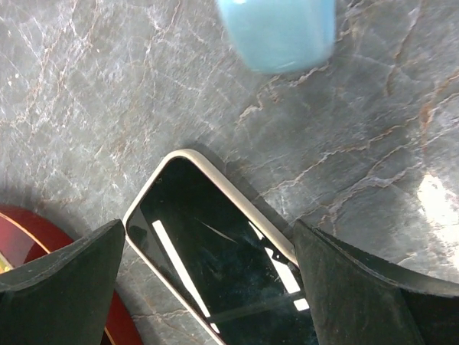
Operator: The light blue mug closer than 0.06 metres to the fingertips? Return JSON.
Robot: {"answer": false}
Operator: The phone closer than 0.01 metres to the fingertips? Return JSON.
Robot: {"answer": false}
